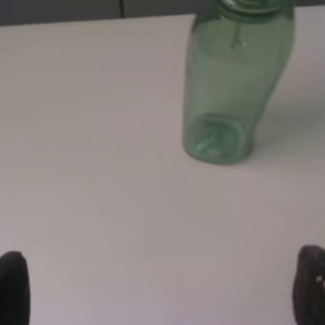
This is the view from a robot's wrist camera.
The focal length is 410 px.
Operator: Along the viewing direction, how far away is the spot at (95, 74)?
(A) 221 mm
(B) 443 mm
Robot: B
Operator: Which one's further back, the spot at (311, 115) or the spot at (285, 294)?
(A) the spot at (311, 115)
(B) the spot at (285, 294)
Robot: A
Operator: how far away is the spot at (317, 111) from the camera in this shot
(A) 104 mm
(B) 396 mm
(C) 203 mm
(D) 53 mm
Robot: B
